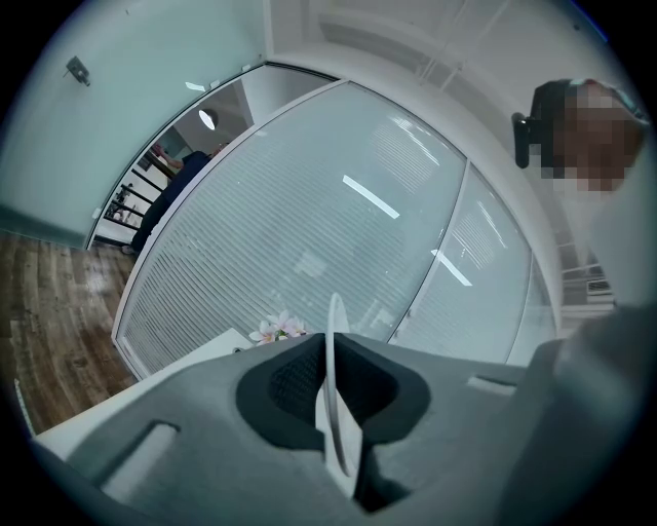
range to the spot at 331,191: 62.8 cm.
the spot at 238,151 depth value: 60.5 cm.
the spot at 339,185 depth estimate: 63.6 cm.
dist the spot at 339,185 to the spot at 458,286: 75.3 cm.
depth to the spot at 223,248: 54.4 cm.
